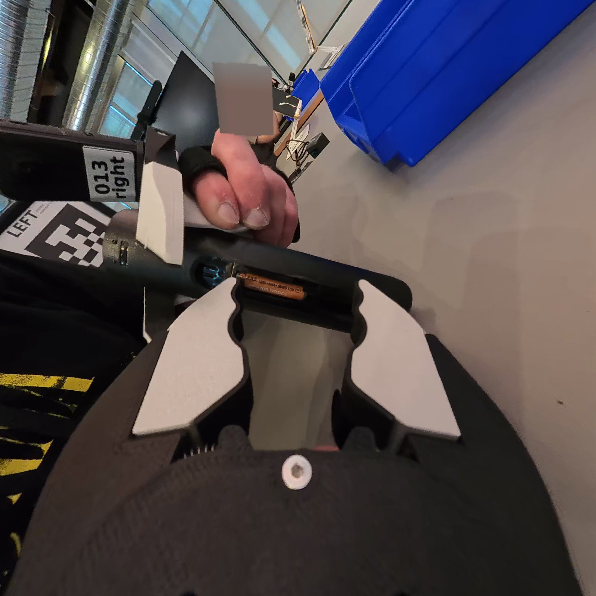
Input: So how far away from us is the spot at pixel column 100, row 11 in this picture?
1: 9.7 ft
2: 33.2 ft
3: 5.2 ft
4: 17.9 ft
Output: 1
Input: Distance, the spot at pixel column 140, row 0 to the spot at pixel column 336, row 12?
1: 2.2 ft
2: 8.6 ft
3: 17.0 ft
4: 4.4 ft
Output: 2
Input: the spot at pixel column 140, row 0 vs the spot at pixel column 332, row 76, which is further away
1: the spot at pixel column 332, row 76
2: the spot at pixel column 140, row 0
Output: 2
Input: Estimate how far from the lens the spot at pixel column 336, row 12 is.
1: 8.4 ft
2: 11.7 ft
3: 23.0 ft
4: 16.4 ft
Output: 2
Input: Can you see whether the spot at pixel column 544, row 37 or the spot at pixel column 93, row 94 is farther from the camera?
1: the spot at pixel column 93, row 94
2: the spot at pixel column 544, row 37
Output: 1
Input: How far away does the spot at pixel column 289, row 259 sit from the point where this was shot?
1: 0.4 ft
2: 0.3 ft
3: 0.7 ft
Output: 1
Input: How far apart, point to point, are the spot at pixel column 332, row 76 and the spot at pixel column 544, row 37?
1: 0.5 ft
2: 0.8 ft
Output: 2
